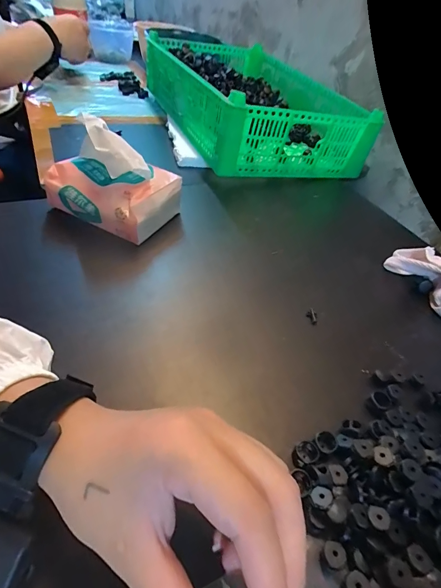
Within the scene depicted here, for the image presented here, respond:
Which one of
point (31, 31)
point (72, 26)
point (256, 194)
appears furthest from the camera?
point (72, 26)

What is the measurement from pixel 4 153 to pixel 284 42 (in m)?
0.731

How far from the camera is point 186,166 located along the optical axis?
552 millimetres

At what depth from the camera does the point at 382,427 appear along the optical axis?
25.0 cm

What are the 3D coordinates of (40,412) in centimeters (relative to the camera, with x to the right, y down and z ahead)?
(-9.2, 6.0, 17.0)

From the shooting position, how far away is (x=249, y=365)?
29.4 cm

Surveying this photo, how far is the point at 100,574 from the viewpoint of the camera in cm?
18.0

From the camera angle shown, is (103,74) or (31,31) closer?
(31,31)

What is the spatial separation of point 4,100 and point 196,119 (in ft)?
1.564

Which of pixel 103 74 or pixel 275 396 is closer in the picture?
pixel 275 396

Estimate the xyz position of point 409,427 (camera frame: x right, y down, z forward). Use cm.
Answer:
(14.5, 10.3, 25.7)

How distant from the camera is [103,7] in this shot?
5.504 ft

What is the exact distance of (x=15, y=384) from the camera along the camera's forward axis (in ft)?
0.613

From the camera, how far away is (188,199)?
1.648 ft

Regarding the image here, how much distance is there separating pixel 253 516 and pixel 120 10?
2.337 metres

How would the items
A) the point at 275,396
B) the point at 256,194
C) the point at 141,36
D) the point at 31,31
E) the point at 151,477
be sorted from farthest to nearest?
1. the point at 141,36
2. the point at 31,31
3. the point at 256,194
4. the point at 275,396
5. the point at 151,477

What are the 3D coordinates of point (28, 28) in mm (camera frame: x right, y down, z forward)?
(-354, -491, 617)

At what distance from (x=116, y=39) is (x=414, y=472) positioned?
134.1 cm

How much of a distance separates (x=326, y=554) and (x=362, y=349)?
7.10 inches

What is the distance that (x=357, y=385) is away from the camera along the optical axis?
0.296m

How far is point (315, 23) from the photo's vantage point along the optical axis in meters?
0.708

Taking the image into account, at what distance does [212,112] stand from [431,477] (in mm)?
512

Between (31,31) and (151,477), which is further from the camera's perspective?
(31,31)
